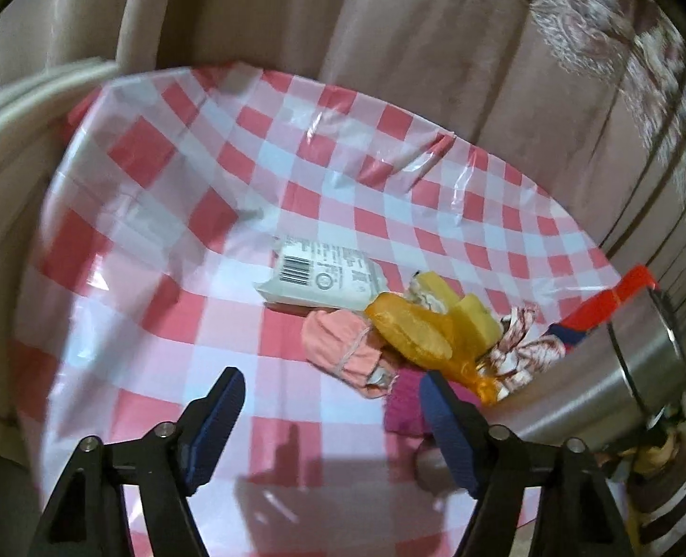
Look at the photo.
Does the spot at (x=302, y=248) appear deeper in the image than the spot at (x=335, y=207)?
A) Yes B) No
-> B
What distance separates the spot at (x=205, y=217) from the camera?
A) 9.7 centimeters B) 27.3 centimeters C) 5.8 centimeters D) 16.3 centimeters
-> B
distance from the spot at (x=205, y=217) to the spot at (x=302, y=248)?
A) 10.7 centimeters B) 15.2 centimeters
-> A
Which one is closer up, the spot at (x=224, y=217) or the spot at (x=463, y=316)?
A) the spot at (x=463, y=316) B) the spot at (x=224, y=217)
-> A
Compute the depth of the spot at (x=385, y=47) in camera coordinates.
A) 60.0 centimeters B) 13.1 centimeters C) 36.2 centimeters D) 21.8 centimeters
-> C
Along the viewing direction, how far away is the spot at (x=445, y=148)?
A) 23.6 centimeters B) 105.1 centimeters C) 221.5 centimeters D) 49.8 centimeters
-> D
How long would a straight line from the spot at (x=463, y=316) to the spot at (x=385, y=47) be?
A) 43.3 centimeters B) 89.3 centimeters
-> A
